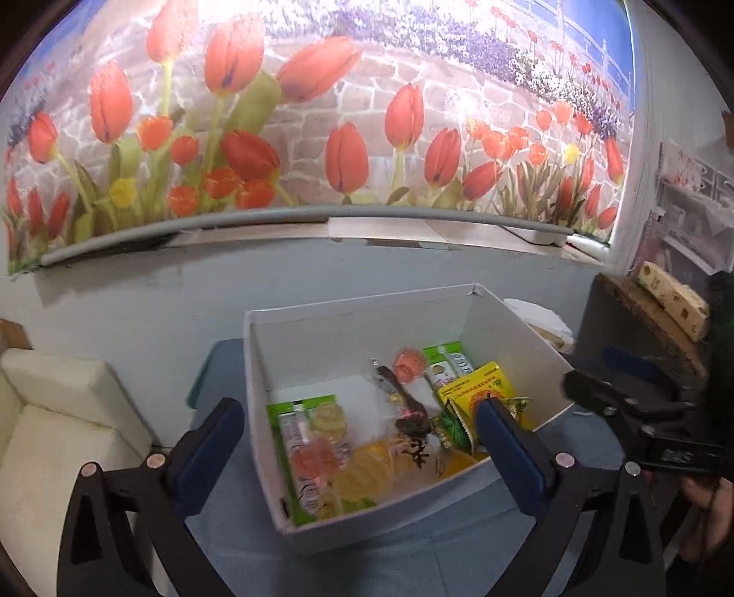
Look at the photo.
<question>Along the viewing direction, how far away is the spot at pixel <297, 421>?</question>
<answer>It's 27.8 centimetres away.</answer>
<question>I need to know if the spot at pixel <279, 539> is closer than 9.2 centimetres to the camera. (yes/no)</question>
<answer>No</answer>
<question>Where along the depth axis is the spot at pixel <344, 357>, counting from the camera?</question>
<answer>It's 32.6 centimetres away.</answer>
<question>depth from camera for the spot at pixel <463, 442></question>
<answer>Close to 26.2 centimetres.</answer>
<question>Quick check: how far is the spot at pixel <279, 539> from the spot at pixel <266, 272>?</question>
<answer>36.9 centimetres or so.</answer>
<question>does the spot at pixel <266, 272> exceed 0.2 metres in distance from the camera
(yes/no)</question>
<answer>Yes</answer>
